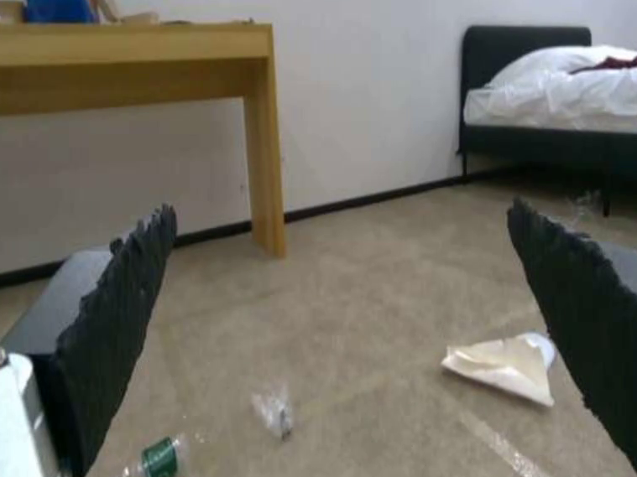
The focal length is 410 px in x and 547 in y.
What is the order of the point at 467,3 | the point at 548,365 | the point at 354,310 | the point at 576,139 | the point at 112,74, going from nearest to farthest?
1. the point at 548,365
2. the point at 354,310
3. the point at 112,74
4. the point at 576,139
5. the point at 467,3

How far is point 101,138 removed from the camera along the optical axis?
187.5 centimetres

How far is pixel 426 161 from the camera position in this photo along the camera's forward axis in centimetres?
274.4

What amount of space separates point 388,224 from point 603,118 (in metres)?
1.143

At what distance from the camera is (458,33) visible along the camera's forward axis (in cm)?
270.1

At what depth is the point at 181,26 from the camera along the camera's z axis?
159.8cm

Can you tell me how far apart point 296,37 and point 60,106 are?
1.163 m

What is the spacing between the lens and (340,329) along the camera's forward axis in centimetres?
129.6

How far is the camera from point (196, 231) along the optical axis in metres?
2.131

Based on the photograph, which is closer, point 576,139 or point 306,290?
point 306,290

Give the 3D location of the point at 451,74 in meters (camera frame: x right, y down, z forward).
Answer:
(0.885, -0.826, 2.728)

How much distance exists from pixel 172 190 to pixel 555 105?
209.5 centimetres

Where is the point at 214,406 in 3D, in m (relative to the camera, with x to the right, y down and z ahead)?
(-0.256, 0.309, 1.010)

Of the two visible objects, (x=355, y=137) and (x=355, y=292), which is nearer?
(x=355, y=292)

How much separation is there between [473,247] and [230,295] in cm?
107.3

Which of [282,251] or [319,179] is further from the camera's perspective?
[319,179]

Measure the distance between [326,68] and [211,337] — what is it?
144.2 cm

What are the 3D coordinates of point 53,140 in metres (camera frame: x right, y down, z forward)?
(-1.181, -0.328, 1.785)

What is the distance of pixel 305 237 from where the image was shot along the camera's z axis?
83.22 inches

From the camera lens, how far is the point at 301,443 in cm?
88.6

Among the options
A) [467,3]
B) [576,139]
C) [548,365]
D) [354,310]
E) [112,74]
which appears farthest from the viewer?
[467,3]

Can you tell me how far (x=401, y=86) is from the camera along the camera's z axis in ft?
8.406

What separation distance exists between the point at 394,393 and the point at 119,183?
1.543 metres
